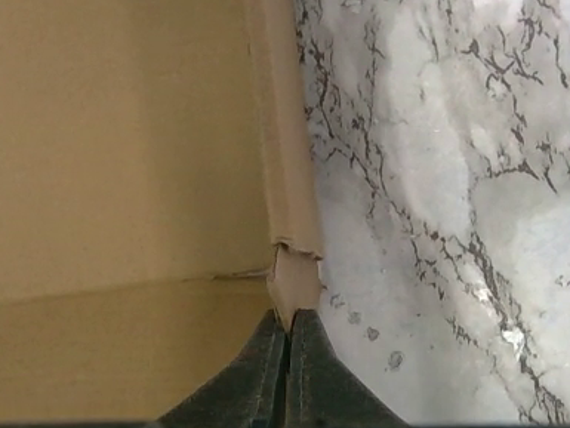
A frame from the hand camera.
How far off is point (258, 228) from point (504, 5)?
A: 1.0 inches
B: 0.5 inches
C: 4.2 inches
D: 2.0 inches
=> C
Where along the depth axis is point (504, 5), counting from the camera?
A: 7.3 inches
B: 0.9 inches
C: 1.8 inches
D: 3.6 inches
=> A
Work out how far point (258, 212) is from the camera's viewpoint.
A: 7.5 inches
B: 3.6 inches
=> A
